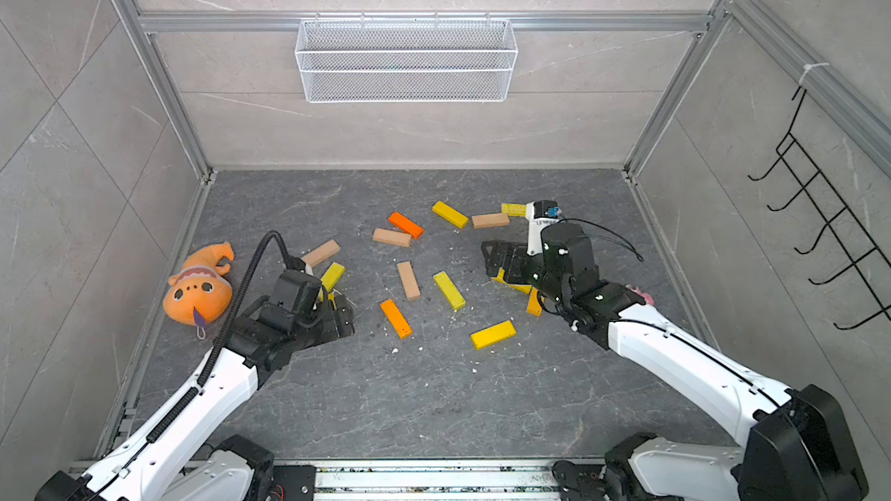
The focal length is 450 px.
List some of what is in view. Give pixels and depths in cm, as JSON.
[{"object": "orange block", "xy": [399, 323], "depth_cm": 93.7}]
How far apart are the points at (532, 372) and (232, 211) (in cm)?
79.2
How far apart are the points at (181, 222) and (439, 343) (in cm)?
74.5
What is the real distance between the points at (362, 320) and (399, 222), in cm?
26.7
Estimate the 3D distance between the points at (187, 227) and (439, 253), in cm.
65.7
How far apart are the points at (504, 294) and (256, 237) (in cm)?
59.8
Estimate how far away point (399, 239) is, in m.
1.080
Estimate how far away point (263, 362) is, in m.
0.559
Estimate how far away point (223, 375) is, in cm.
51.6
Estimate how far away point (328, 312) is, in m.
0.730
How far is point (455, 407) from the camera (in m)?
0.841
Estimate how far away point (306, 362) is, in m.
0.898
